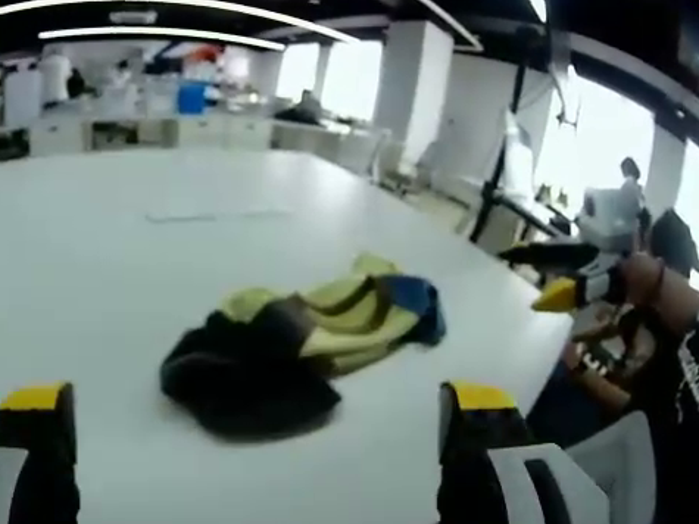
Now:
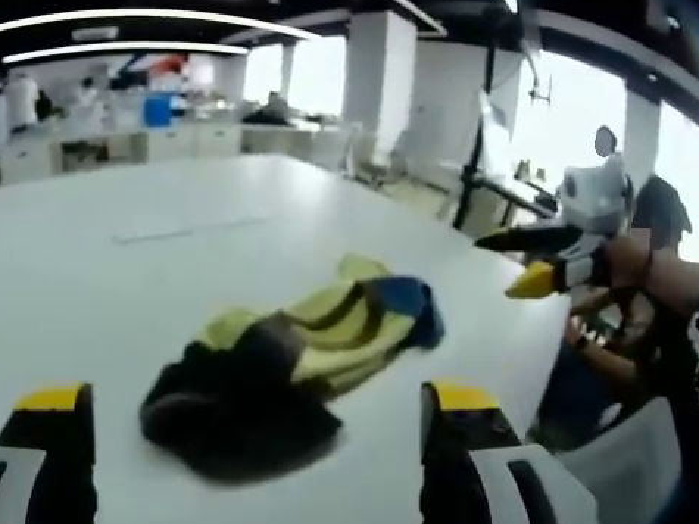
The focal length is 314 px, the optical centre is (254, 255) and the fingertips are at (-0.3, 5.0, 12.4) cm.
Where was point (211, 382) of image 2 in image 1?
[228, 348]
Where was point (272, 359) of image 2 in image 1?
[285, 335]
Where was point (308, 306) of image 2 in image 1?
[322, 294]
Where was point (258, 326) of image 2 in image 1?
[274, 304]
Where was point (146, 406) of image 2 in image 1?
[167, 363]
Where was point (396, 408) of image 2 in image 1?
[395, 393]
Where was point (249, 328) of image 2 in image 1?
[266, 306]
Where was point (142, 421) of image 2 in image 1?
[161, 377]
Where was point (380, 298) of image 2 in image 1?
[389, 293]
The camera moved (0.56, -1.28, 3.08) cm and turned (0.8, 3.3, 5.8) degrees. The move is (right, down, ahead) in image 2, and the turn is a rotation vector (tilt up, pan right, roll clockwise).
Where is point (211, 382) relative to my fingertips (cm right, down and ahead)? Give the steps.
Match in image 1: (228, 348)
Lens distortion: too large to triangulate
Depth: about 22.7 cm
Right of the camera: about -3.3 cm
Down from the camera: about 9.8 cm
Offset = (right, down, depth) - fingertips = (-3.3, 9.8, 22.7) - (-0.3, 5.0, 12.4) = (-3.0, 4.8, 10.3) cm
Between the fingers? no
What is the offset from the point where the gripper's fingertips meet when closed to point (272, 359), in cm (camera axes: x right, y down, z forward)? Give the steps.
Match in image 1: (285, 335)
Lens distortion: too large to triangulate
Depth: about 24.9 cm
Right of the camera: about 1.5 cm
Down from the camera: about 8.6 cm
Offset = (right, down, depth) - fingertips = (1.5, 8.6, 24.9) - (-0.3, 5.0, 12.4) = (1.8, 3.6, 12.5) cm
Between the fingers? no
